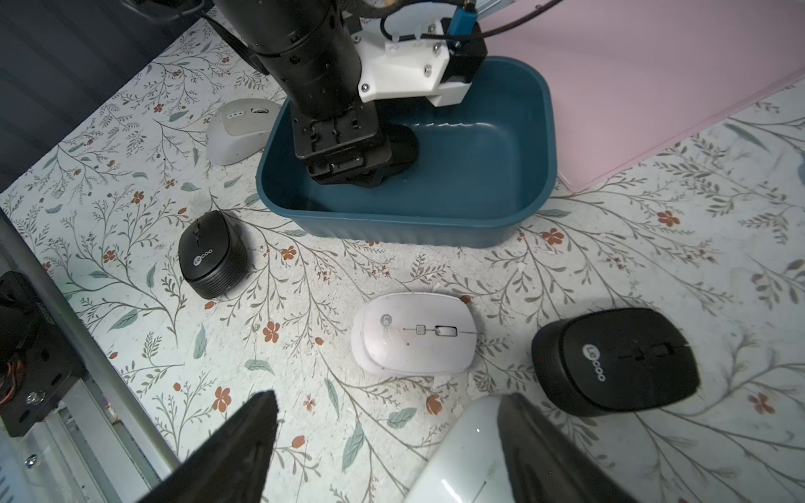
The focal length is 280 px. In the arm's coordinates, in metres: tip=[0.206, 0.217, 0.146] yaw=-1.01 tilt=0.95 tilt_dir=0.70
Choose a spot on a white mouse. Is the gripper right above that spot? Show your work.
White mouse: pixel (241, 124)
Where the gripper would land: (424, 405)
Offset right in the image ≈ -0.200 m
Offset up in the image ≈ 0.270 m
Image right, in the arm's axes = (cos(yaw), sin(yaw)) = (cos(-1.01), sin(-1.01)) = (0.532, -0.847)
Image up, in the arm's axes = (-sin(yaw), cos(yaw)) = (0.847, 0.532)
Move = offset right · image right + offset up · image up = -0.200 · (0.532, -0.847) + 0.270 · (0.847, 0.532) = (0.122, 0.313) m
Goal = tip + move = (0.206, 0.217) + (0.122, 0.313) = (0.328, 0.530) m
Length of the move = √(0.122² + 0.313²) = 0.336 m
Lined up (within 0.02 m)? 0.336 ≥ 0.02, so no
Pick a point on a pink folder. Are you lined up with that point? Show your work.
Pink folder: pixel (650, 68)
Where the gripper would land: (424, 405)
Offset right in the image ≈ 0.244 m
Offset up in the image ≈ 0.287 m
Image right, in the arm's axes = (cos(yaw), sin(yaw)) = (cos(-1.01), sin(-1.01)) = (0.532, -0.847)
Image up, in the arm's axes = (-sin(yaw), cos(yaw)) = (0.847, 0.532)
Move = offset right · image right + offset up · image up = 0.244 · (0.532, -0.847) + 0.287 · (0.847, 0.532) = (0.373, -0.054) m
Goal = tip + move = (0.206, 0.217) + (0.373, -0.054) = (0.579, 0.163) m
Length of the move = √(0.373² + (-0.054)²) = 0.377 m
Lined up (within 0.02 m)? 0.377 ≥ 0.02, so no
